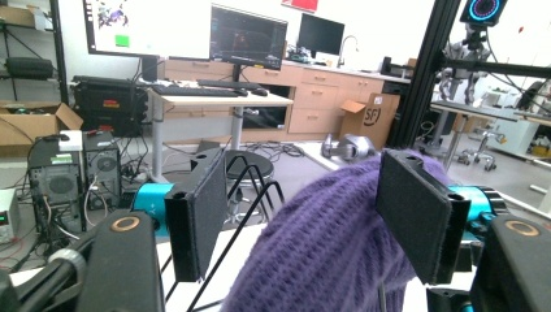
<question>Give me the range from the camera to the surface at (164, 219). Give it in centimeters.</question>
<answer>About 8 centimeters.</answer>
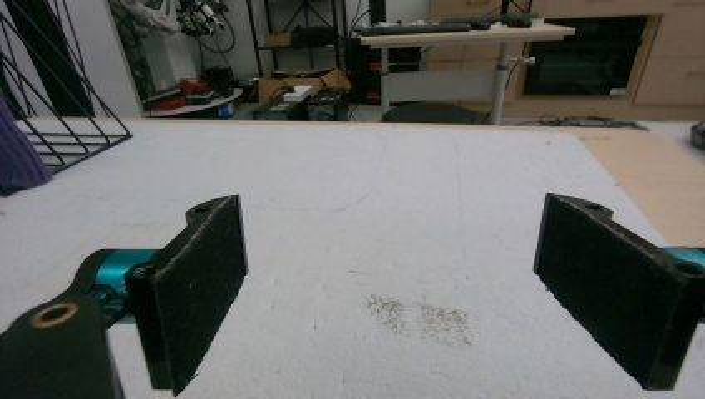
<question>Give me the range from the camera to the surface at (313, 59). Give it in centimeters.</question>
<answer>About 324 centimeters.</answer>
